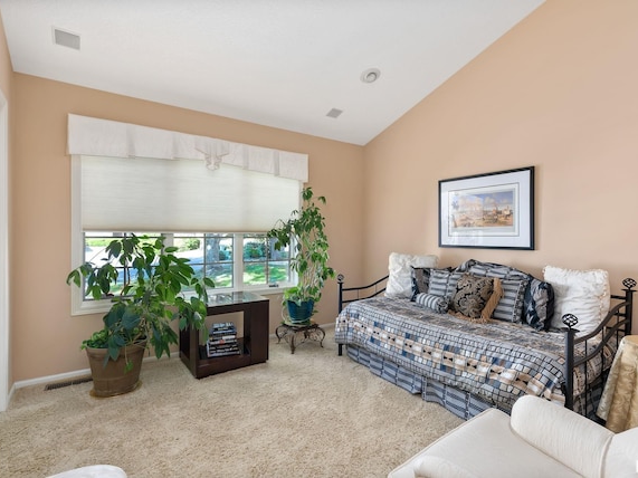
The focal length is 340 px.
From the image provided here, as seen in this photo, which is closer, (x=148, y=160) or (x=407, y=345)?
(x=407, y=345)

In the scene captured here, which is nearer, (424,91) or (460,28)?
(460,28)

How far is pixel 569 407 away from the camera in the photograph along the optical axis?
180 cm

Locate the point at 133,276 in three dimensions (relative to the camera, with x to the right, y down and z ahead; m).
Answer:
(-1.73, 0.35, 3.23)

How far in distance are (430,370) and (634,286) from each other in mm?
1601

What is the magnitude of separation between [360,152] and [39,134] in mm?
3452

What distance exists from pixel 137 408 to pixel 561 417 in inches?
103

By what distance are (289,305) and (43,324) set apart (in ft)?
7.00

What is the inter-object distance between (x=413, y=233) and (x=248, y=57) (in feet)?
8.41

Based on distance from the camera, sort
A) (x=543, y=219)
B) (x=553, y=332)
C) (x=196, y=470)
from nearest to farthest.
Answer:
(x=196, y=470) → (x=553, y=332) → (x=543, y=219)

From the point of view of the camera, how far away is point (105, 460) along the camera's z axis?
1927mm

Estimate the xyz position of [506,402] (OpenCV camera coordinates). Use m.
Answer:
(1.13, 0.99, 1.99)

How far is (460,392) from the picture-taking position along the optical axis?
2.32 meters

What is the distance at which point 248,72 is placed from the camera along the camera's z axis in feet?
10.2

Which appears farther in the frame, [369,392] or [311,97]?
[311,97]

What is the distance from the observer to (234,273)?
385 centimetres

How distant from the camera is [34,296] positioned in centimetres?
288

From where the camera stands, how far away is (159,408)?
2479mm

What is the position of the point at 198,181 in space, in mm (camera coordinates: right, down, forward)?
(-1227, -588, 3500)

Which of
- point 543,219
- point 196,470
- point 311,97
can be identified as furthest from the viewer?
point 311,97

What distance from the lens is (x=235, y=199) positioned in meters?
3.72

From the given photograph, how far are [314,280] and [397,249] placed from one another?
1157mm

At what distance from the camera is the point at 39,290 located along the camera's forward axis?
9.50 feet
